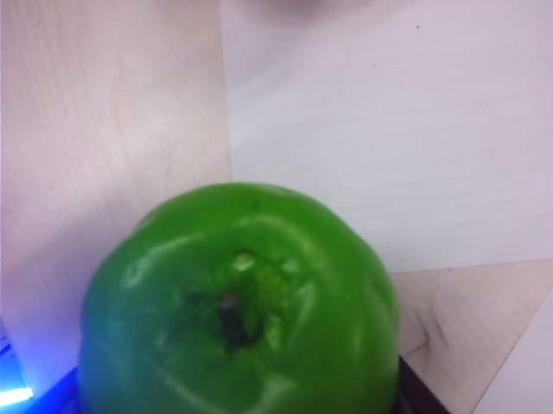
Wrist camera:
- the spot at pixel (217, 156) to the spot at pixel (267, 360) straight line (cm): 10
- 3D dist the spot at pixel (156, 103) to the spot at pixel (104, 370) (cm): 12
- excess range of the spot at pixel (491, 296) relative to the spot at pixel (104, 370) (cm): 6
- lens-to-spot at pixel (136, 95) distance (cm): 17
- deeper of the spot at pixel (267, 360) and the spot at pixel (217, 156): spot at pixel (217, 156)
